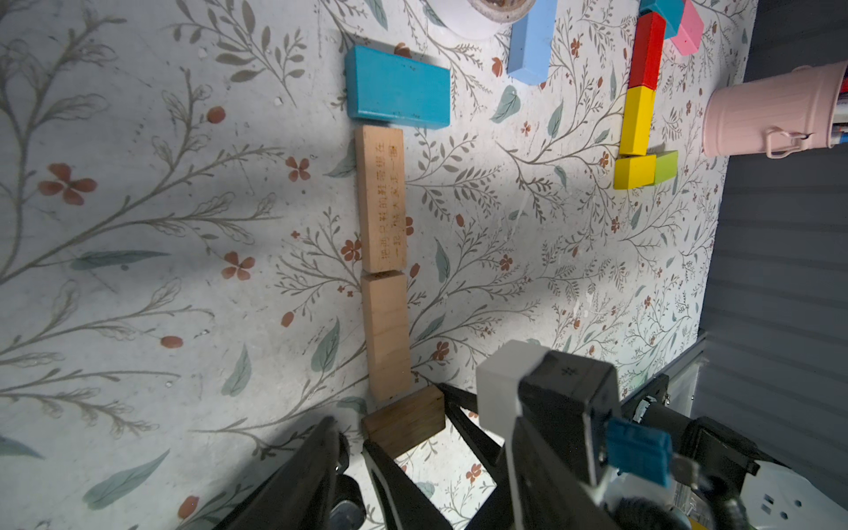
Estimate the distance between the fingertips and the teal block at pixel (396, 88). Give it in millimeters.
It measures 152 mm.

From the jaws, how far left or right is the engraved tan block at pixel (381, 200) in millimeters?
For the engraved tan block at pixel (381, 200): 23 mm to the left.

How far must I translate sideways so my jaws align with the plain tan block at pixel (388, 335) in millimeters?
21 mm to the left to line up with the plain tan block at pixel (388, 335).

Compute the distance along the gripper's forward axis from the finger tips to the plain tan block at pixel (388, 335). Give it in millimeters.
Roughly 82 mm ahead of the tips.

After a 200 mm push forward along its pointing axis, is the end effector still shy of the engraved tan block at pixel (381, 200)?
no

What is the up/down distance the TCP must travel in the tool frame to align with the engraved tan block at pixel (381, 200) in millimeters?
Looks like 43 mm up.

